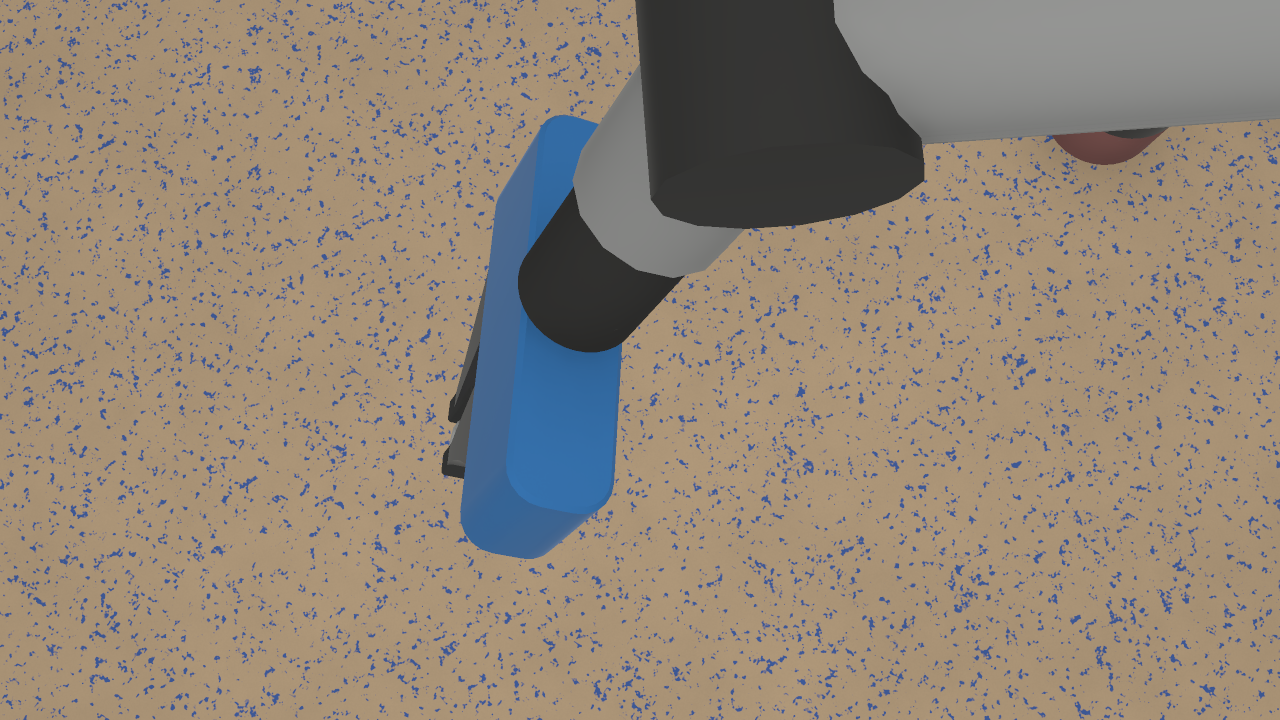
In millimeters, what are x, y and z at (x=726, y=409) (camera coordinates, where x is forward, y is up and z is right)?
(650, -25, 44)

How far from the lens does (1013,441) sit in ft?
2.12

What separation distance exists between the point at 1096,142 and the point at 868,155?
410 millimetres

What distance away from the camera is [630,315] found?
1.266 feet

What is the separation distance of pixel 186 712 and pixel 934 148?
1.541 ft

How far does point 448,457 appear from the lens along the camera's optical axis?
1.654 ft

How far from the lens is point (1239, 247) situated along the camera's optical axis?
0.66 m

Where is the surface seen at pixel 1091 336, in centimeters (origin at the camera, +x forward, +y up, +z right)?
(65.5, 1.2, 22.9)

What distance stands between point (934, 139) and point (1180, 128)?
1.456 feet

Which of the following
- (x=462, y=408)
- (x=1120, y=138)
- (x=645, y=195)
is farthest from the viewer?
(x=1120, y=138)

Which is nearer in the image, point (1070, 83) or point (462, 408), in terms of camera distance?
point (1070, 83)

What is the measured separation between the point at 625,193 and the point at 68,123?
461 millimetres

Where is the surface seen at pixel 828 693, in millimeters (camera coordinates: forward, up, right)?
(625, -162, 91)

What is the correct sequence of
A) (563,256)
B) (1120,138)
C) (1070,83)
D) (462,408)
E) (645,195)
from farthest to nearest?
(1120,138), (462,408), (563,256), (645,195), (1070,83)

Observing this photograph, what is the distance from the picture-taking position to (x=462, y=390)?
501 millimetres

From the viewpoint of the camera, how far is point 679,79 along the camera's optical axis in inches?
11.30

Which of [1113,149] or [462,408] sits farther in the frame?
[1113,149]

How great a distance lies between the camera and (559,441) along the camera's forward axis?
392mm

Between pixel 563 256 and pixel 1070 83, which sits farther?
pixel 563 256

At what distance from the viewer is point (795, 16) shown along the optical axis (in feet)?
0.91

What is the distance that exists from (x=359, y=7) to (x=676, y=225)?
0.42 meters

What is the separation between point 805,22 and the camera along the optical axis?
0.28 metres

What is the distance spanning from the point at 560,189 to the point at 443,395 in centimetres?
24.3
